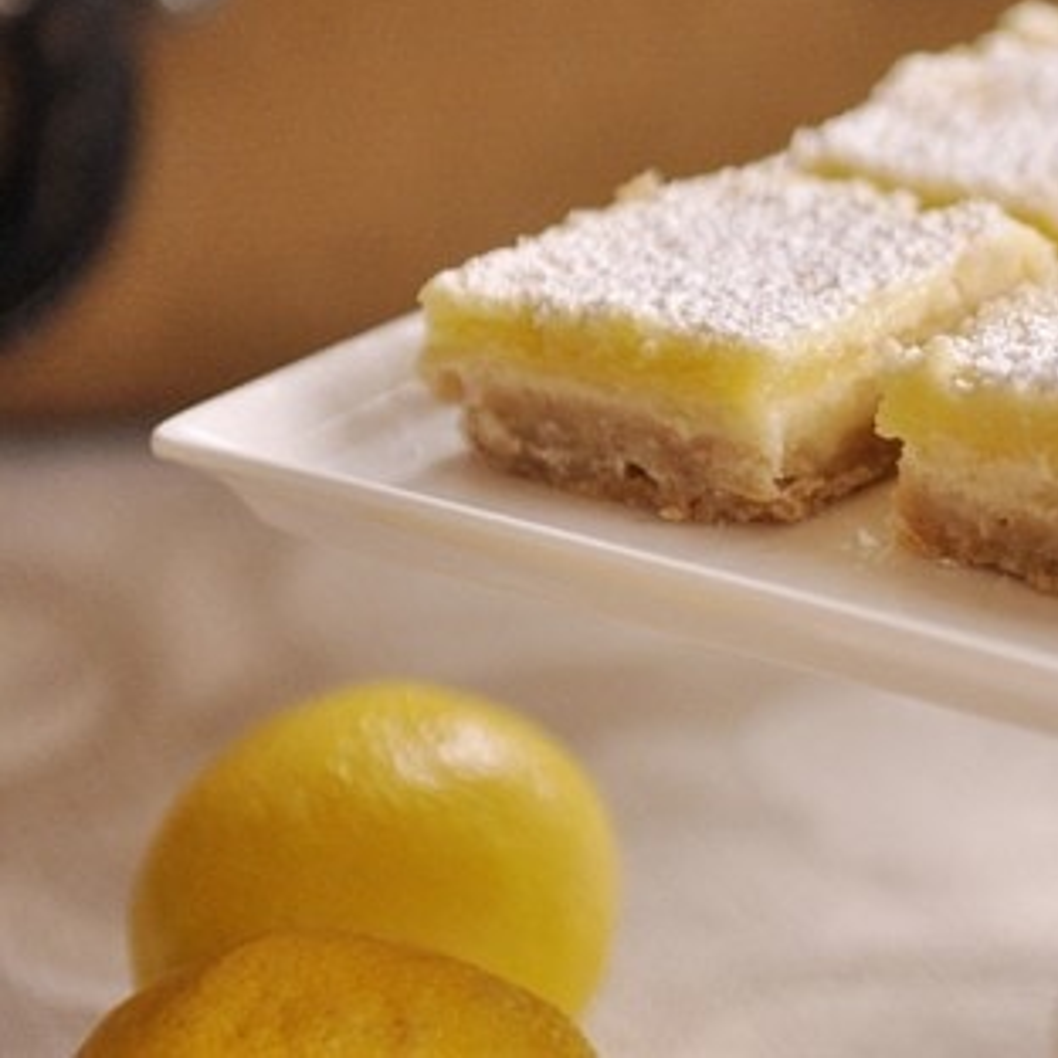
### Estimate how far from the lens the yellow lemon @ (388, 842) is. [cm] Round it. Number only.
57

